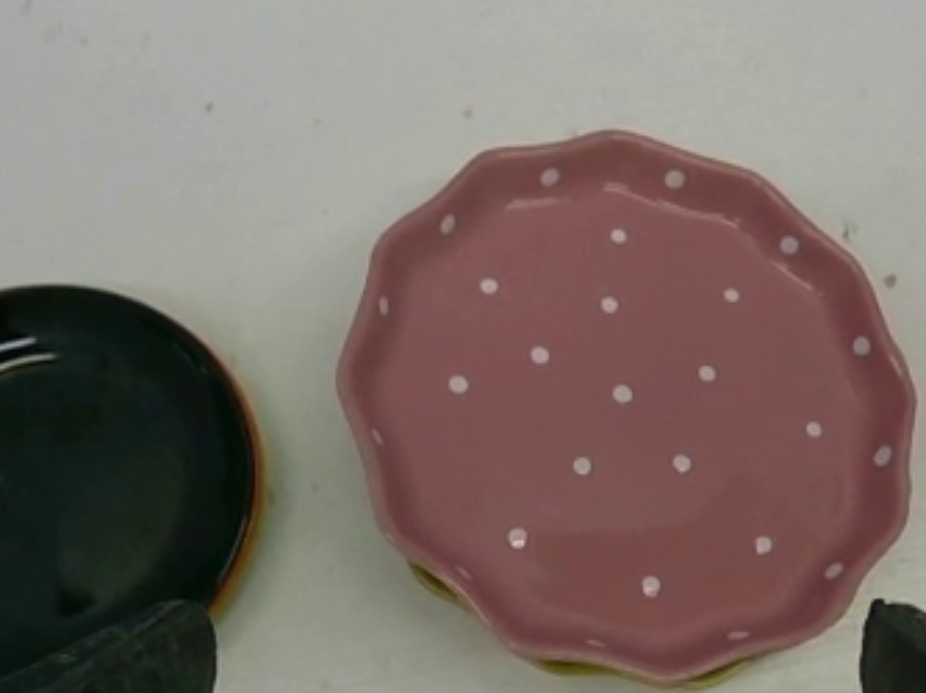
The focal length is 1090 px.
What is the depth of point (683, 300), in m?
0.377
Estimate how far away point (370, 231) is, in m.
0.426
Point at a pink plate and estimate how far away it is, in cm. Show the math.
Location: (627, 395)
Edges: (409, 215), (851, 598)
Size in the image = sqrt((851 - 409)**2 + (598 - 215)**2) = 585 px
Actual size ~ 19.0 cm
Distance = focal length * actual size / size in the image = 1090 * 19.0 / 585 = 35.4 cm
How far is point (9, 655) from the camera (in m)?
0.359
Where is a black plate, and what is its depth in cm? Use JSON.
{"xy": [34, 472], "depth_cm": 38.0}
